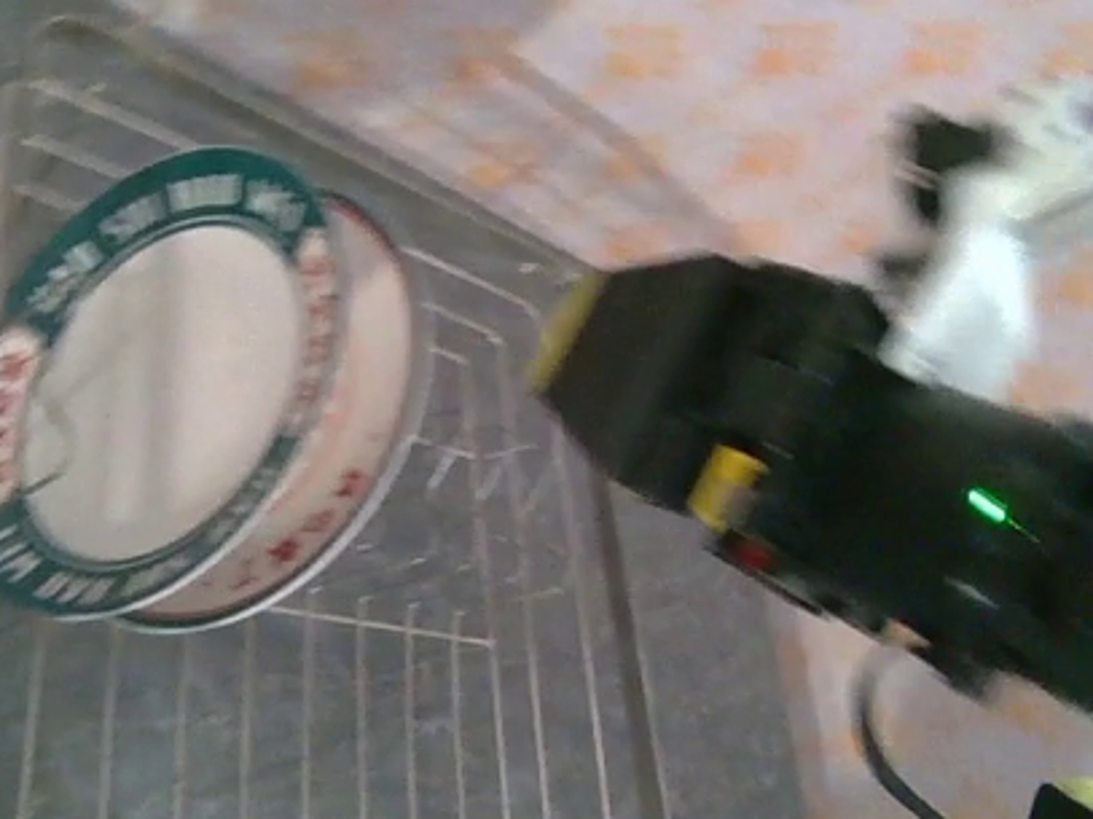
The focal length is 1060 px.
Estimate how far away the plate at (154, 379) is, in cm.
37.2
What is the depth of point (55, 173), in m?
0.499
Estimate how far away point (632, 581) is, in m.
0.709
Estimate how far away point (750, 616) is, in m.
0.803
